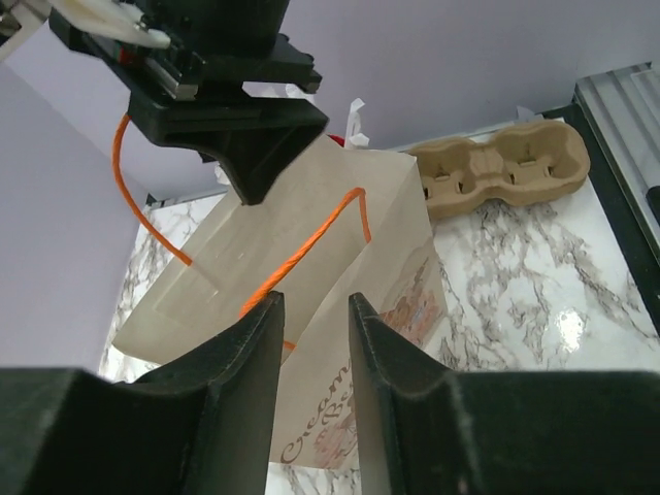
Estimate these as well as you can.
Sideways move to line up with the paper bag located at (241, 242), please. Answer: Best guess: 6.6 cm left.
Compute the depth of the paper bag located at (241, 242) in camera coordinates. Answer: That's 32.3 cm.
